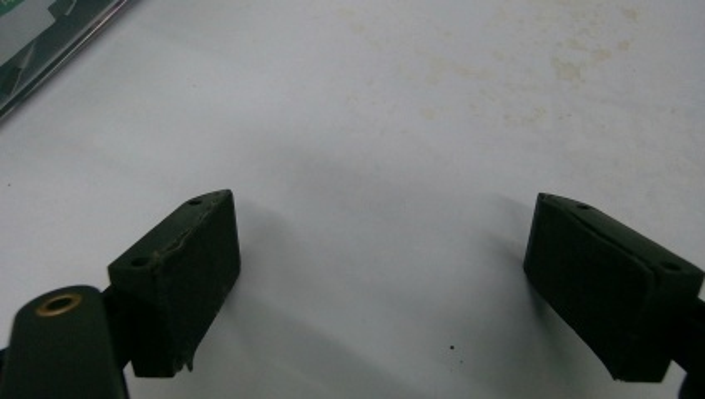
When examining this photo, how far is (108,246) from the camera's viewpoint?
0.350ft

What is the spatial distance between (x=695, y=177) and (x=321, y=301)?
0.129m

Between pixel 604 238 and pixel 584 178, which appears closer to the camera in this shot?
pixel 604 238

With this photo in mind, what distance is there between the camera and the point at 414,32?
14.9 centimetres

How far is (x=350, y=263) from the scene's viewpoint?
105mm

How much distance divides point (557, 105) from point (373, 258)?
0.091 m

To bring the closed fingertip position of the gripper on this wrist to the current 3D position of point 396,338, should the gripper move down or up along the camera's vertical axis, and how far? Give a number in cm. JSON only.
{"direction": "down", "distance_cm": 3.1}

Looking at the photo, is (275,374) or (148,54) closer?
(275,374)

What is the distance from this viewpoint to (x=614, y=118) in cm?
13.0

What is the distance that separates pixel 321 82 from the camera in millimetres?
136

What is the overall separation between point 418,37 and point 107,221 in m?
0.131

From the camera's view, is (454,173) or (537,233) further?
(454,173)

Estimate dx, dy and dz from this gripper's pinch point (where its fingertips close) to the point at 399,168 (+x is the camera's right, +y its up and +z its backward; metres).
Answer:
(0.007, 0.017, -0.007)

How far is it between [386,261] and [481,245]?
2.9cm

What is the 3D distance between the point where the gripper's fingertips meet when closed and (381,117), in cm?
3.9

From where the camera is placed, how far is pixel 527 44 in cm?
14.7

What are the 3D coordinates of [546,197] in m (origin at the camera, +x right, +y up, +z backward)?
(0.045, 0.000, -0.084)

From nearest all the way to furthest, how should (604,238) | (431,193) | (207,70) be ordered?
1. (604,238)
2. (431,193)
3. (207,70)

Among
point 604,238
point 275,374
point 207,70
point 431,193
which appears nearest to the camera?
point 604,238

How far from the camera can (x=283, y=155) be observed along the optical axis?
0.121m

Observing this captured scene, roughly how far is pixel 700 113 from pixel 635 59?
0.102ft

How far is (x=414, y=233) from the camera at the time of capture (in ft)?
0.359

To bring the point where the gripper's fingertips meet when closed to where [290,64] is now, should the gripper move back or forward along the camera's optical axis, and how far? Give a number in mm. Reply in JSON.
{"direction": "forward", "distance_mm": 27}

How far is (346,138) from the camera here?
124 millimetres

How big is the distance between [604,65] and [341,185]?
11.7 cm

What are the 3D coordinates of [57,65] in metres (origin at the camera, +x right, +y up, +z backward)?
(-0.109, 0.050, -0.133)

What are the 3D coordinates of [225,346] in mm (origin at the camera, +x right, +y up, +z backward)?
(-33, -39, -95)
